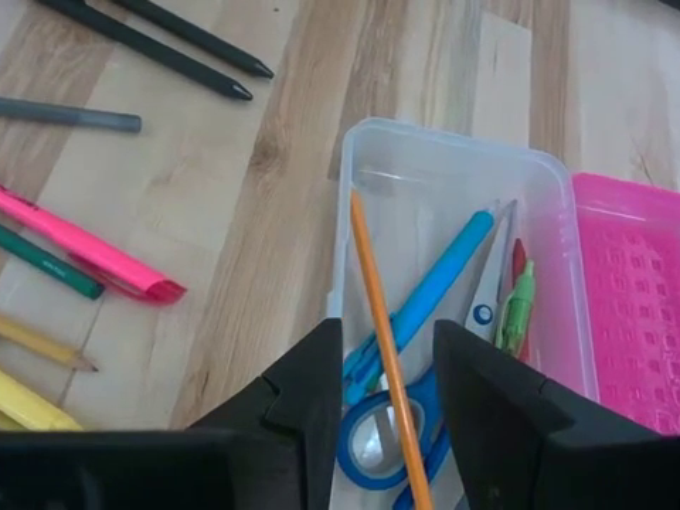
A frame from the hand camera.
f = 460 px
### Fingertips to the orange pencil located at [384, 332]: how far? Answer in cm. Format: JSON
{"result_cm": 11.2}

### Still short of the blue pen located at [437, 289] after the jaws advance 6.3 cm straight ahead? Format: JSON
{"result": true}

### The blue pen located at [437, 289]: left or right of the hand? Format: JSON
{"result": "right"}

